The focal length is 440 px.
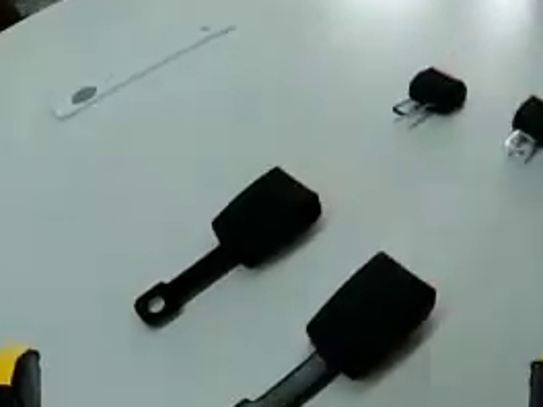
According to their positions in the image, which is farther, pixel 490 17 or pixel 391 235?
pixel 490 17

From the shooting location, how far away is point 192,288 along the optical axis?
1.001 ft

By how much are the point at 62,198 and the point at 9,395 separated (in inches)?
13.48

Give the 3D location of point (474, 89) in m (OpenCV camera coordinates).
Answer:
(0.223, -0.121, 0.429)

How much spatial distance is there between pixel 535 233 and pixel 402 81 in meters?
0.23

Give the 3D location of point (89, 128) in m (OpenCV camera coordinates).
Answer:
(-0.206, -0.080, 0.456)

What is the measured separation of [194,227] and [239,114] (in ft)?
0.49

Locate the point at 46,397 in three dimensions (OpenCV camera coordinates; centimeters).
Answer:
(-15.5, 13.9, 25.3)

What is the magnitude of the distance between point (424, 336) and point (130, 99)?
15.97 inches

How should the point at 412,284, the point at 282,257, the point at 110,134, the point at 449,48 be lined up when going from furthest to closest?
the point at 449,48
the point at 110,134
the point at 282,257
the point at 412,284

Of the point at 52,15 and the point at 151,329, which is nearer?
the point at 151,329

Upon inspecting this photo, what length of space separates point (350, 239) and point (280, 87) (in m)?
0.22

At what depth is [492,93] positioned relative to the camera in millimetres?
423

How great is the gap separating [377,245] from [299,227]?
2.36 inches

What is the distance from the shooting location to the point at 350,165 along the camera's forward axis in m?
0.37

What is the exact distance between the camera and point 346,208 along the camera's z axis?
342mm

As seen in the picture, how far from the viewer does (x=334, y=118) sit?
41.9cm

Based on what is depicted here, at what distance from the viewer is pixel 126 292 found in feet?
1.01

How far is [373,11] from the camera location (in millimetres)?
585

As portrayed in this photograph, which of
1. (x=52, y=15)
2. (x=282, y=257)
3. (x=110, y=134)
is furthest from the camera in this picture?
(x=52, y=15)

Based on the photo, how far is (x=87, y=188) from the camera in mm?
390

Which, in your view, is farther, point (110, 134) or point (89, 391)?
point (110, 134)

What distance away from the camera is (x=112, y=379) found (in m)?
0.26
